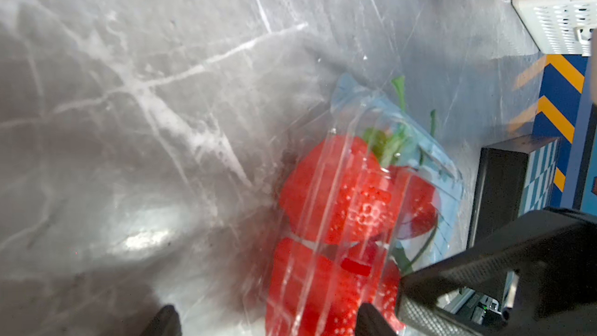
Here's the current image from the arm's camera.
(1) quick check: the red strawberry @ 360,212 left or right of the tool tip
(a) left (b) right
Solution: (b) right
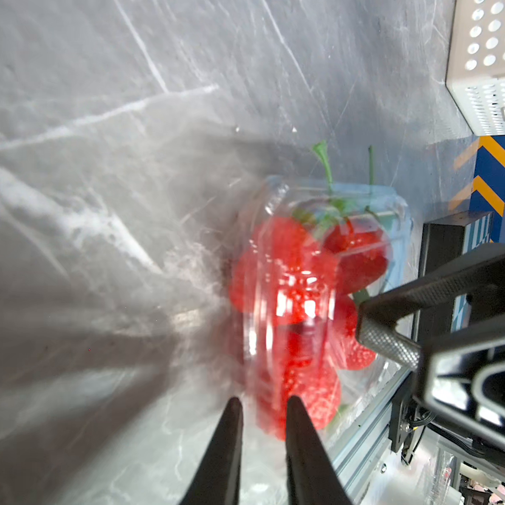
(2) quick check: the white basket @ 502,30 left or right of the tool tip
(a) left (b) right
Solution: (b) right
